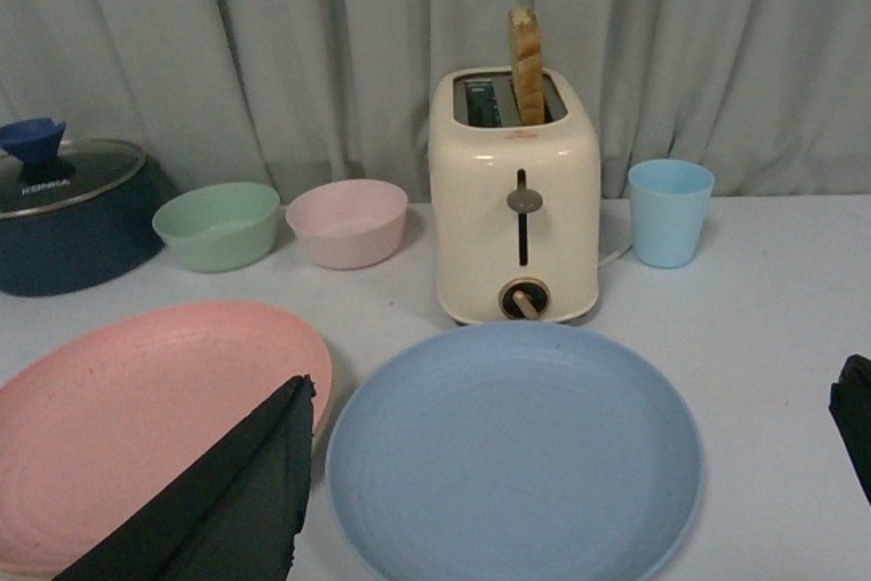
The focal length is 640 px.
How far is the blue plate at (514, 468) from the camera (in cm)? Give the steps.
True size ≈ 22.3 cm
Edges: (325, 467), (702, 467)
Size in the image = 702 − 325 = 377 px
Depth = focal length × true size / size in the image = 640 × 22.3 / 377 = 37.9 cm
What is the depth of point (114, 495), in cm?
38.9
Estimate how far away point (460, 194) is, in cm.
45.6
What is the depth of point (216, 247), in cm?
59.4
